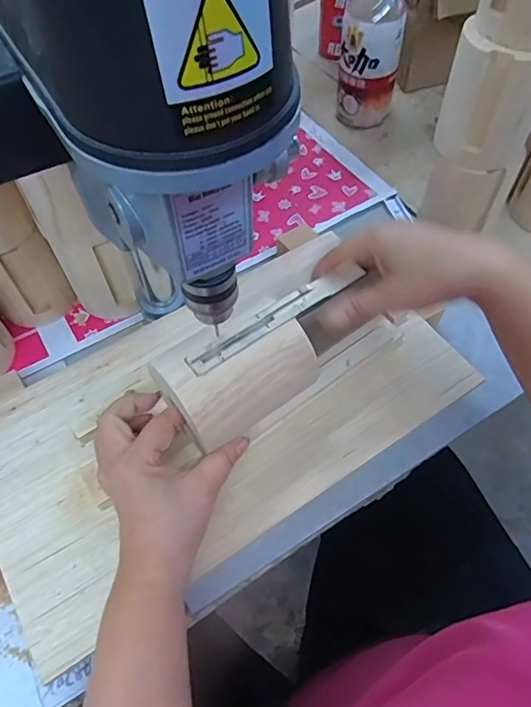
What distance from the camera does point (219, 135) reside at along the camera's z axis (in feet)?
0.568

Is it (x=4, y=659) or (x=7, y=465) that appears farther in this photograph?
(x=7, y=465)

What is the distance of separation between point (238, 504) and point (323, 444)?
0.080 meters

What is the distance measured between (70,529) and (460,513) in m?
0.415

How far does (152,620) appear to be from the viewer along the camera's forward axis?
290mm

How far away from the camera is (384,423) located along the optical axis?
0.413 meters

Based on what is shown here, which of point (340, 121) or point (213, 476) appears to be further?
point (340, 121)

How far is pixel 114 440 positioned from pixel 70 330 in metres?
0.201

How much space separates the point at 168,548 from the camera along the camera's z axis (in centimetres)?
30.7

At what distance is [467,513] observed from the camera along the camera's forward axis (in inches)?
22.43

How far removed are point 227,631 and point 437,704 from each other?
37.0 centimetres

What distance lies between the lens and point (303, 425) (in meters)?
0.404

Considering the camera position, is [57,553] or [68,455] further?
[68,455]

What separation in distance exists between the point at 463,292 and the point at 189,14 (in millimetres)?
238

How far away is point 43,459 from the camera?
39.9 centimetres

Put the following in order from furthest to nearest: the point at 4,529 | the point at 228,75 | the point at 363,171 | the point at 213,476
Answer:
the point at 363,171 > the point at 4,529 > the point at 213,476 > the point at 228,75

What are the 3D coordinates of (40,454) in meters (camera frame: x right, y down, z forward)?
(-0.175, 0.079, 0.401)

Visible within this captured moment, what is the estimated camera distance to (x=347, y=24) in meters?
0.573

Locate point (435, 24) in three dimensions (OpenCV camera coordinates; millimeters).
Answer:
(199, -384, 600)

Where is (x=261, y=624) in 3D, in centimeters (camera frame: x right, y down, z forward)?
(-0.7, 50.2, 95.1)

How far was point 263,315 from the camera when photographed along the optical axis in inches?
14.21

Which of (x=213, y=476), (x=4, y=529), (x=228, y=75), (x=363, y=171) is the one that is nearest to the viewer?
(x=228, y=75)

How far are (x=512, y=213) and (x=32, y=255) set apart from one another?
0.491 meters
